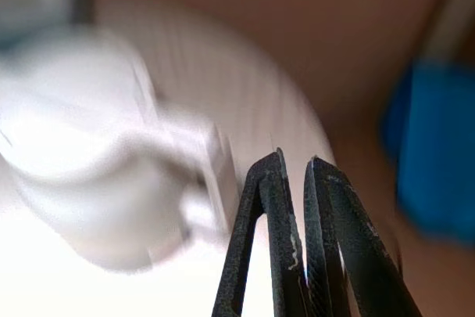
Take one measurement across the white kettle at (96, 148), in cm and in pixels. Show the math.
Physical size ≈ 12.5 cm
Edges: (36, 213), (153, 90)
Size in the image = √((153 − 36)² + (213 − 90)²) = 170 px
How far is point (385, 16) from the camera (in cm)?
76.8
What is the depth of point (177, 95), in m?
0.58
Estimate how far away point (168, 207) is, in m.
0.39
